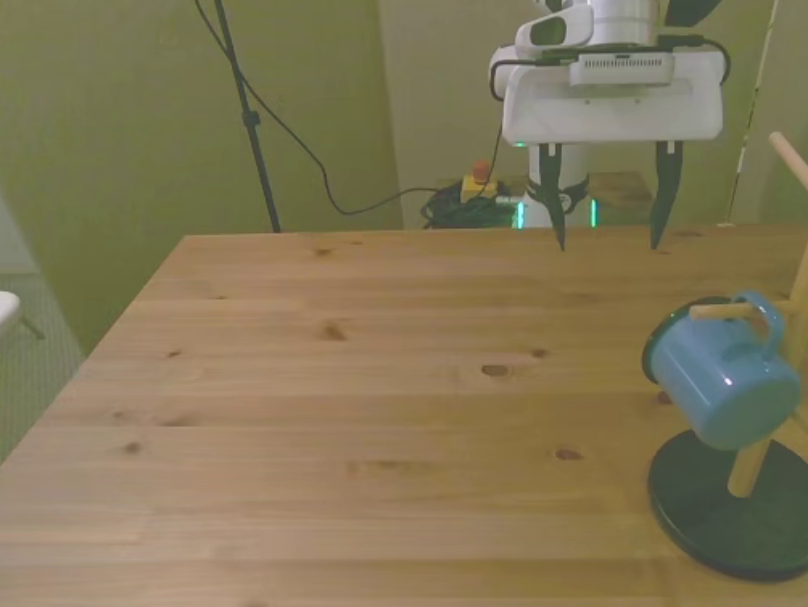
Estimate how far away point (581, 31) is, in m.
0.555
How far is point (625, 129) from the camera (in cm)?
58.1
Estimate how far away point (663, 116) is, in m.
0.577
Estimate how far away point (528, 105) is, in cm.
58.5
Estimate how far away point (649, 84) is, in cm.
57.7
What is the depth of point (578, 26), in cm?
55.5
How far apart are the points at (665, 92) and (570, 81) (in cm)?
8.5
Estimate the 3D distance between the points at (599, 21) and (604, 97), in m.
0.065
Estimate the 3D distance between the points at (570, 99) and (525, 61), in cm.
5.3
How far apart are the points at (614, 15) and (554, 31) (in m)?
0.052
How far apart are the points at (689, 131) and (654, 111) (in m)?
0.036
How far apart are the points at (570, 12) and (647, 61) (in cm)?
8.3
